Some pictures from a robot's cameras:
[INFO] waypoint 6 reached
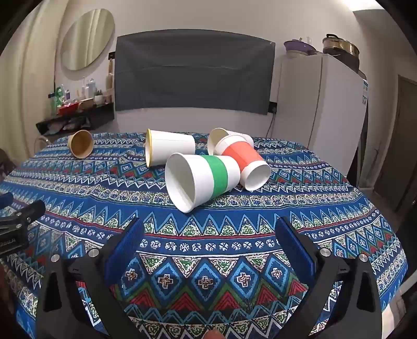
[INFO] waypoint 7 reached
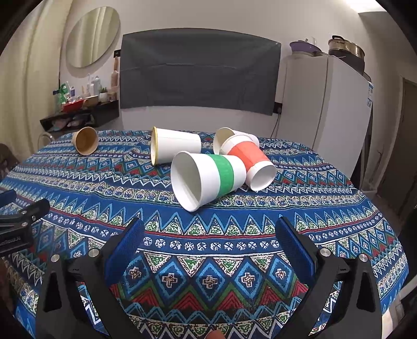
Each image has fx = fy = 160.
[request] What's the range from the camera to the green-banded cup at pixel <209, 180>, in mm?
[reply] 180 mm
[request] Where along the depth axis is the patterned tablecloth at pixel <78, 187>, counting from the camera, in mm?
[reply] 212 mm
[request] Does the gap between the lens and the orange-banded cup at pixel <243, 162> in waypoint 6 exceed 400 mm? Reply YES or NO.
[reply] NO
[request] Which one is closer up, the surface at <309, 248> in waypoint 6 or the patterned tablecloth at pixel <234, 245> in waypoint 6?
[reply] the surface at <309, 248> in waypoint 6
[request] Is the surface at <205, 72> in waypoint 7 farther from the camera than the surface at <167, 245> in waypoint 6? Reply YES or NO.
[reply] YES
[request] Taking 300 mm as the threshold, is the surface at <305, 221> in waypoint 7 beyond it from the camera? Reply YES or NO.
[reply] NO
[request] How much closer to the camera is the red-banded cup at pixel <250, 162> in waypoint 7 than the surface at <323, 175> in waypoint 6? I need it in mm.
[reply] 95 mm
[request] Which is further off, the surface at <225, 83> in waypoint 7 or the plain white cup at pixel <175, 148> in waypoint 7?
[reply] the surface at <225, 83> in waypoint 7
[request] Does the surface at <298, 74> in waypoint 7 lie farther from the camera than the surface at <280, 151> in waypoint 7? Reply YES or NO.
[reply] YES
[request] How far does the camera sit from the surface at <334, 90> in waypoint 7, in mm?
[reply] 529 mm
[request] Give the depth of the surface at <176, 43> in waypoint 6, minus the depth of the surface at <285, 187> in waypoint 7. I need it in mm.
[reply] 536 mm
